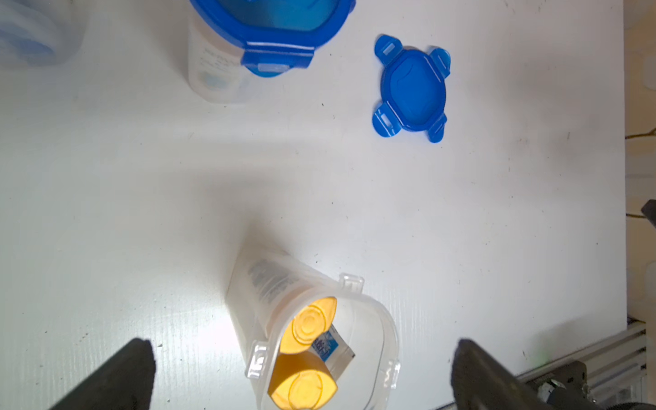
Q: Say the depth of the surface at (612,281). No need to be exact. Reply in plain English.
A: The surface at (612,281) has a depth from the camera of 0.56 m.
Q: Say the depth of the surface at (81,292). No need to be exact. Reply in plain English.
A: The surface at (81,292) has a depth from the camera of 0.22 m.
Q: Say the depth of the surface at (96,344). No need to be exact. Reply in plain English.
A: The surface at (96,344) has a depth from the camera of 0.22 m.
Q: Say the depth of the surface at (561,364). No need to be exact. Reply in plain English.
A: The surface at (561,364) has a depth from the camera of 0.50 m.
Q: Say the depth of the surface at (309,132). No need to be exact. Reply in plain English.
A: The surface at (309,132) has a depth from the camera of 0.29 m.
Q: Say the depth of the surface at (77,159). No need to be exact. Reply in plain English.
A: The surface at (77,159) has a depth from the camera of 0.21 m.
